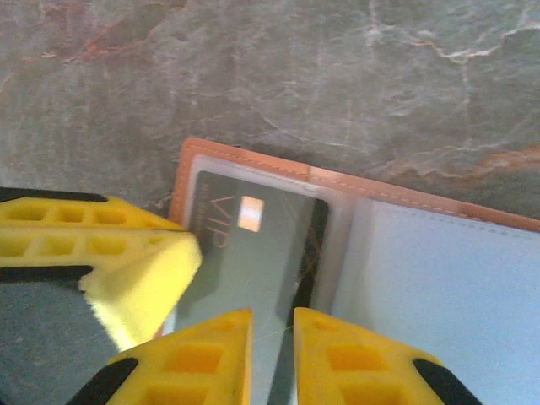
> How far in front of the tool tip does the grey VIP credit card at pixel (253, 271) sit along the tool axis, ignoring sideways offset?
2.6 centimeters
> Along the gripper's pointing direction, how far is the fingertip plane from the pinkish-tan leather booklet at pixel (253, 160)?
4.6 centimeters
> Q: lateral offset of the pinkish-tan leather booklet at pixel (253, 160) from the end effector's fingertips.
Left 0.8 centimeters
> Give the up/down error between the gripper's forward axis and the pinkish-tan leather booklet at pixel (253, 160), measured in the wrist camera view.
Up 3.2 centimeters
